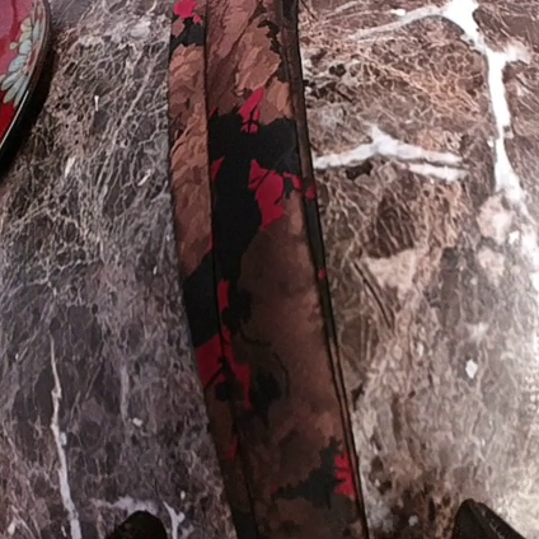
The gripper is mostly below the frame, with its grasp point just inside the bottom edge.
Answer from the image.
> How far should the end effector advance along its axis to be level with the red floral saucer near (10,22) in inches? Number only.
5.9
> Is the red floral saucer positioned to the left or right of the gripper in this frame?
left
